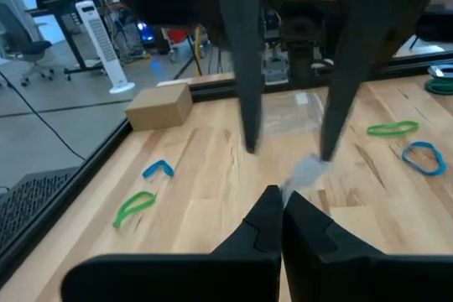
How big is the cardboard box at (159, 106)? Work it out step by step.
Actual size ~ 13.3 cm
Edge pixels: (126, 112), (192, 102)
Size in the image = sqrt((192 - 126)**2 + (112 - 102)**2) = 67 px
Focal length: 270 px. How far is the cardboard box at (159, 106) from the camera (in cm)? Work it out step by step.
Distance from the camera = focal length * actual size / size in the image = 270 * 13.3 / 67 = 53.6 cm
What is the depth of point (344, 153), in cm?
38.9
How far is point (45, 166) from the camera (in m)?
2.037
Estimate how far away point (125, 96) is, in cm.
299.2
